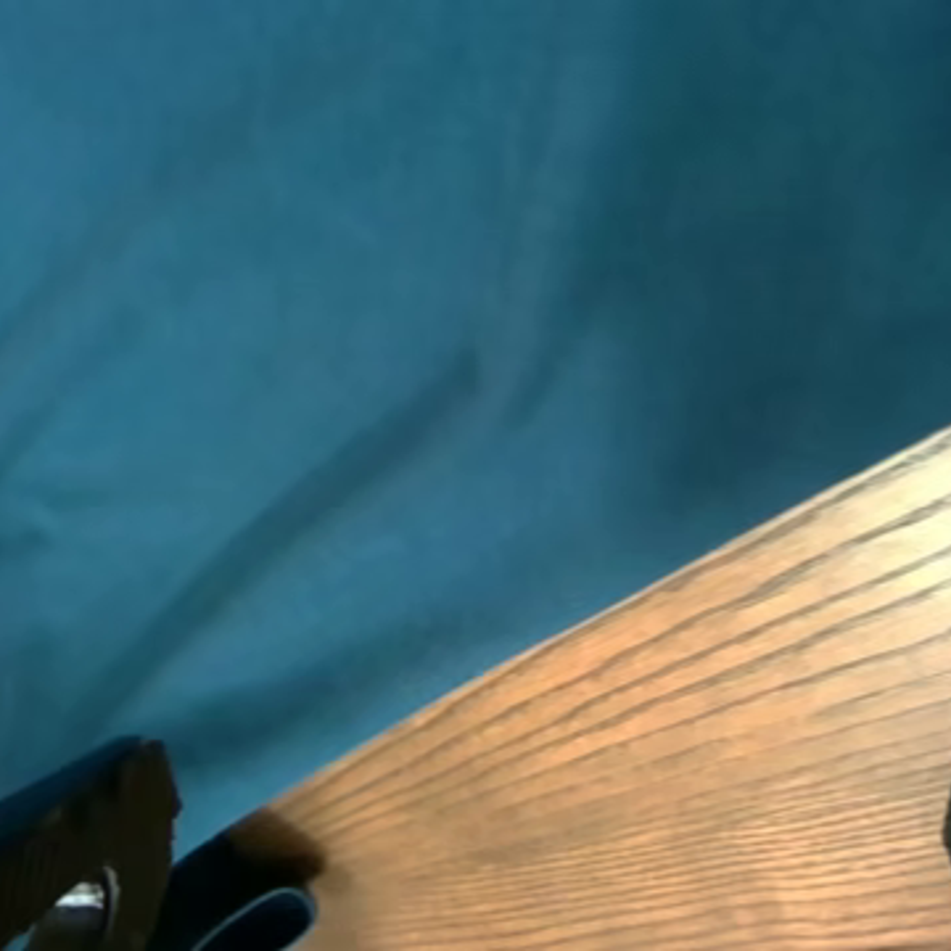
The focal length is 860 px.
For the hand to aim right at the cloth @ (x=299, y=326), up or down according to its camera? up
